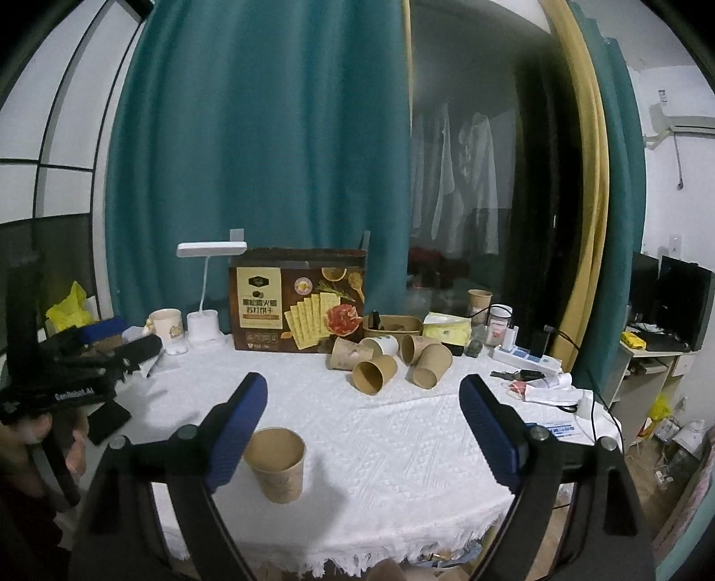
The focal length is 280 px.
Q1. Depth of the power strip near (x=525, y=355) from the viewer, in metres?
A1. 0.598

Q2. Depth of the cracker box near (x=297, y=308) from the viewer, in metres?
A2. 0.630

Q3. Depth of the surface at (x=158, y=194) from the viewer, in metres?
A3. 0.570

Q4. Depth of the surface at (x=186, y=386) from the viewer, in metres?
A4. 0.457

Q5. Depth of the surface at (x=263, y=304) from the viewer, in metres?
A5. 0.618

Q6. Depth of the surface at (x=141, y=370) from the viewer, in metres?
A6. 0.458

